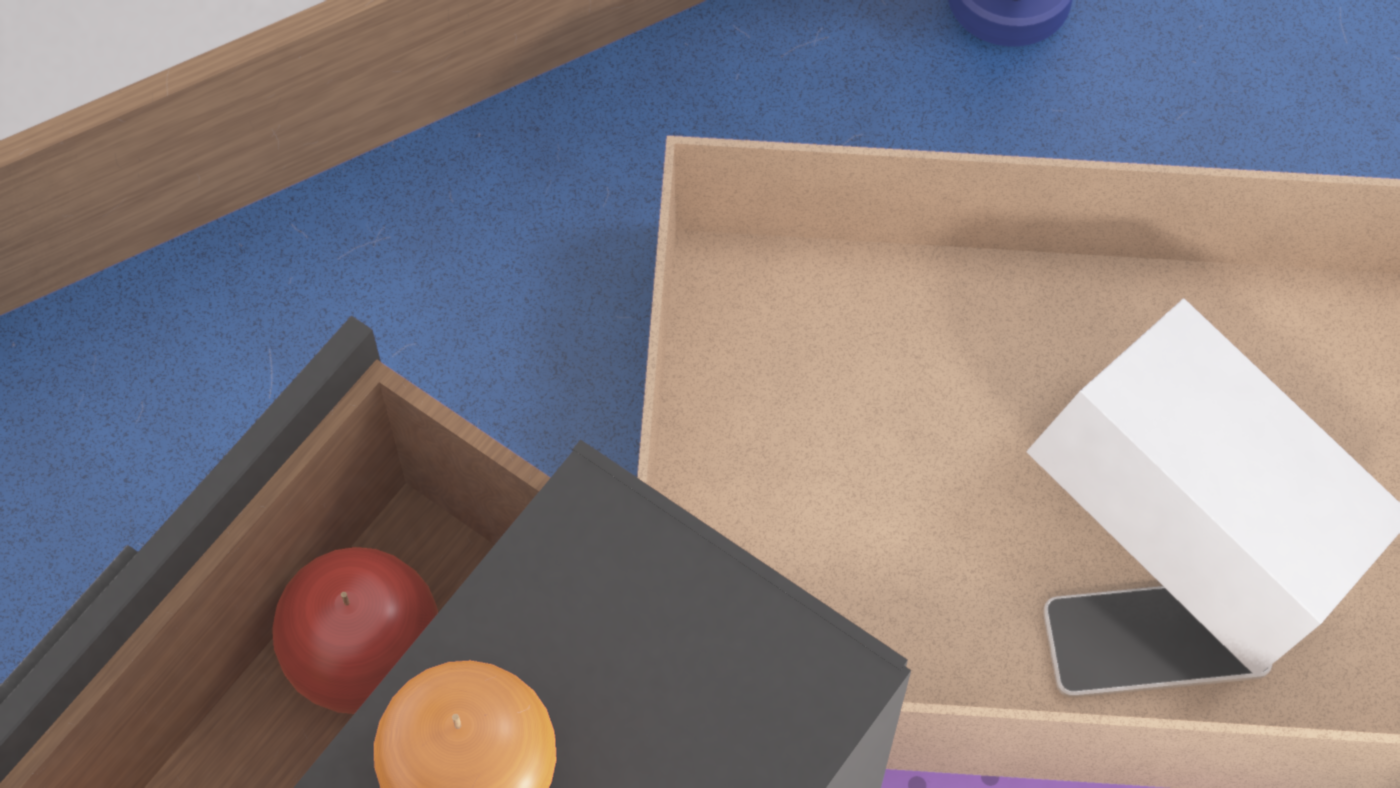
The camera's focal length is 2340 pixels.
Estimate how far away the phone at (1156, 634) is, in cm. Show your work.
True size ≈ 7.0 cm
Endpoints: (1152, 587), (1162, 688)
Size in the image = √((1162 - 1152)² + (688 - 587)²) = 101 px
Depth = focal length · true size / size in the image = 2340 · 7.0 / 101 = 162.2 cm
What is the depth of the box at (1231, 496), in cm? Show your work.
True size ≈ 20.5 cm
Endpoints: (1102, 371), (1339, 601)
Size in the image = √((1339 - 1102)² + (601 - 371)²) = 330 px
Depth = focal length · true size / size in the image = 2340 · 20.5 / 330 = 145.4 cm
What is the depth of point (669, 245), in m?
1.613
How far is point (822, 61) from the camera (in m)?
1.769
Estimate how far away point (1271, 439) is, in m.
1.519
